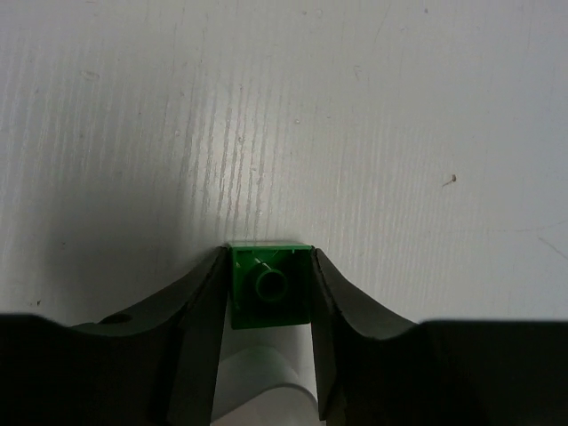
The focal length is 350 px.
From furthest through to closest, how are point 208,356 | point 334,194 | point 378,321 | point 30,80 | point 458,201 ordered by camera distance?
point 458,201 > point 334,194 > point 30,80 > point 208,356 > point 378,321

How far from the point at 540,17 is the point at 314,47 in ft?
0.477

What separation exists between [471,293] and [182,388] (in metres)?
0.171

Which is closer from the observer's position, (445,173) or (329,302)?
(329,302)

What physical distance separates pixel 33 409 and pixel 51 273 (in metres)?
0.114

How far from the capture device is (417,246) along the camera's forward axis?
179mm

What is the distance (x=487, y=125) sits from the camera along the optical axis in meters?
0.191

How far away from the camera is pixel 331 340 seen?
0.253 ft

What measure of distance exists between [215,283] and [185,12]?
111 mm

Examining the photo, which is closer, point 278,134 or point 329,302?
point 329,302

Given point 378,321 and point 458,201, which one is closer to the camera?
point 378,321

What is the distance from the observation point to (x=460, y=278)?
18.8 centimetres

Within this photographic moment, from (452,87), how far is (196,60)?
0.132 m

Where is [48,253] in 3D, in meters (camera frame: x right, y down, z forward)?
(-0.089, 0.015, 0.130)

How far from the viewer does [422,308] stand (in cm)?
18.1

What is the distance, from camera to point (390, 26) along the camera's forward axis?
172 mm

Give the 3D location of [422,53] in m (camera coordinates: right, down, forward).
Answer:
(0.071, -0.081, 0.178)

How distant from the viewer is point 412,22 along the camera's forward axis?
0.175m

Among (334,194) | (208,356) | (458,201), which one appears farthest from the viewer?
(458,201)

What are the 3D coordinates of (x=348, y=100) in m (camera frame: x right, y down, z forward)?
(0.030, -0.054, 0.166)

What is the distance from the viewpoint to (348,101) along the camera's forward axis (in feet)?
0.543

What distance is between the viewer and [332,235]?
16.5 cm

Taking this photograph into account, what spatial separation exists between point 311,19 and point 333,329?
14.2 centimetres
